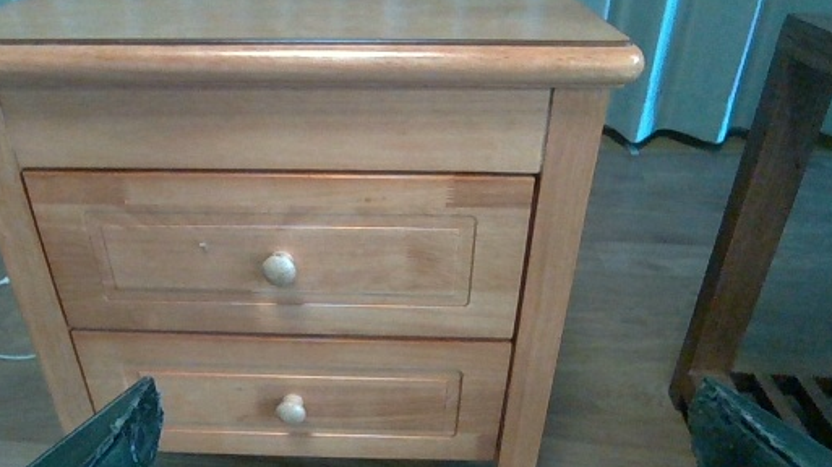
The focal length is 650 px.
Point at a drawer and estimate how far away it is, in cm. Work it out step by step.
Pixel: (378, 398)
Edge pixels: (91, 391), (501, 401)
Apparent size = √((501 - 91)² + (401 - 391)²) = 410 px
Physical size ≈ 36.9 cm
Depth = focal length × physical size / apparent size = 650 × 36.9 / 410 = 58.5 cm
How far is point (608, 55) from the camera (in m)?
0.40
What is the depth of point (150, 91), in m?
0.43
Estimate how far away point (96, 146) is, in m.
0.45
